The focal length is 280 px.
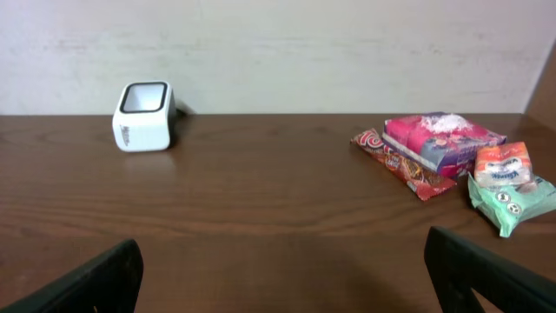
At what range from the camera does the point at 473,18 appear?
20.40 inches

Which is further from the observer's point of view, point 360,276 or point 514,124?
point 514,124

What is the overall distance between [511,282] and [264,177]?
360mm

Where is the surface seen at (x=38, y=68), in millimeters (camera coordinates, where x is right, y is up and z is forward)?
(-479, 176, 565)

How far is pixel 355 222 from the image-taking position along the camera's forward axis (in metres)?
0.337

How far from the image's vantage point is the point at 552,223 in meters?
0.333

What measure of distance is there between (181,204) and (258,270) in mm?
144

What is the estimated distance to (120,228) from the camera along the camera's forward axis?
0.330 meters

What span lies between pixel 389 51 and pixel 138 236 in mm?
532

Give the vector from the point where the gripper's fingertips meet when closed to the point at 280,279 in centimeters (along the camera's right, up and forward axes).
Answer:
(0.5, -8.5, 17.8)

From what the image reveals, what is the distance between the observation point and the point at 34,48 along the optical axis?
1.786ft

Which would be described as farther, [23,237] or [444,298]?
[23,237]

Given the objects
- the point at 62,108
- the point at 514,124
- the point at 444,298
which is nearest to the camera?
the point at 444,298

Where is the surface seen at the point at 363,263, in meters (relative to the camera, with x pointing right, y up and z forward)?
(0.090, -0.110, 0.288)

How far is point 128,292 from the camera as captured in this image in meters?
0.086

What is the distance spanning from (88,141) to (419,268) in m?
0.556

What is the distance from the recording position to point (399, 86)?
1.924 feet

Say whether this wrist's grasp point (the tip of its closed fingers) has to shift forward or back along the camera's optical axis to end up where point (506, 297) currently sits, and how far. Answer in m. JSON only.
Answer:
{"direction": "back", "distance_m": 0.031}

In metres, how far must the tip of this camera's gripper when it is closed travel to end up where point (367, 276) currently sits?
0.218

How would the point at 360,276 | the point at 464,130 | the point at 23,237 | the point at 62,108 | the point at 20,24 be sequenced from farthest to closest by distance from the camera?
the point at 62,108, the point at 20,24, the point at 464,130, the point at 23,237, the point at 360,276

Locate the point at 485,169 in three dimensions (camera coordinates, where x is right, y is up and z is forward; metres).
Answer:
(0.256, -0.018, 0.341)

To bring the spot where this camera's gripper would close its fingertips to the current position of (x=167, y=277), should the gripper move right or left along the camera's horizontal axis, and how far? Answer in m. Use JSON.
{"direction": "left", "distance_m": 0.105}

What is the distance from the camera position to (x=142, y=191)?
1.273ft

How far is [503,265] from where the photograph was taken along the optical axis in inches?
2.65

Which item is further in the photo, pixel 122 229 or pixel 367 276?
pixel 122 229

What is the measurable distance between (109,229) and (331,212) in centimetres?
26.6

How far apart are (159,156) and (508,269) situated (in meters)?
0.475
